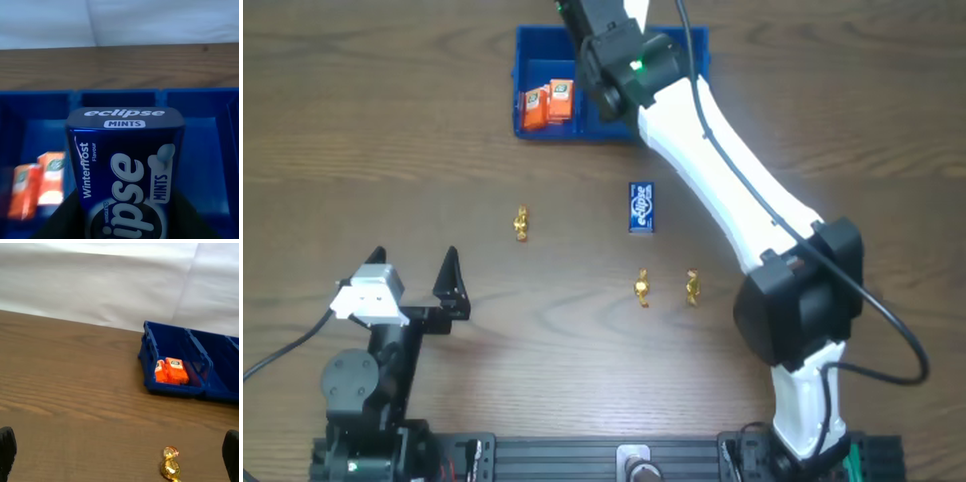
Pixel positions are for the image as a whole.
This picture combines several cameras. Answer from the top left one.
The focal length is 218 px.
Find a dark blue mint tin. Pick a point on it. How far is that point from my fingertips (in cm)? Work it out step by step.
Where the fingertips would meet: pixel (132, 188), depth ~ 9.9 cm
Dark blue mint tin: pixel (127, 165), depth ~ 6.5 cm
Ahead = object depth - fingertip depth = 6.5 - 9.9 = -3.4 cm
Right of the fingertips ~ -0.2 cm
Down from the fingertips ~ -1.7 cm
Distance = sqrt(ahead**2 + right**2 + down**2) = sqrt((-3.4)**2 + (-0.2)**2 + (-1.7)**2) = 3.8 cm
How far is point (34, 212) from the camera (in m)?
0.262
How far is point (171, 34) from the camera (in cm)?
35.9
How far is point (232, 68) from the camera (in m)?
0.359
